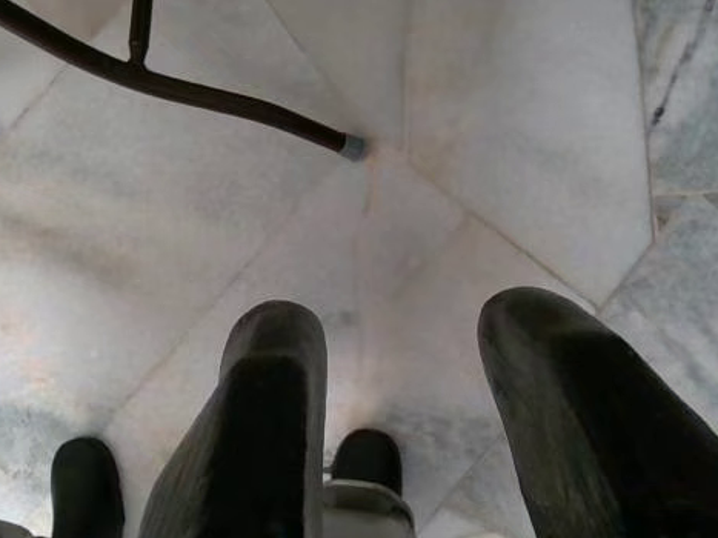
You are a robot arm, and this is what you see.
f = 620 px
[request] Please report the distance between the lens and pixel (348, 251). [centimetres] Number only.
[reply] 66.4
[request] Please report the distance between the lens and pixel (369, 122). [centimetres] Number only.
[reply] 68.8
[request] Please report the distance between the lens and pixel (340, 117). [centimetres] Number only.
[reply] 69.0
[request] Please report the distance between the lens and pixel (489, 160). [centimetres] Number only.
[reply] 67.7
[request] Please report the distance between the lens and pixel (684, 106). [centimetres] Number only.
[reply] 68.3
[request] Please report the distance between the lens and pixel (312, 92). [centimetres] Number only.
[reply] 69.6
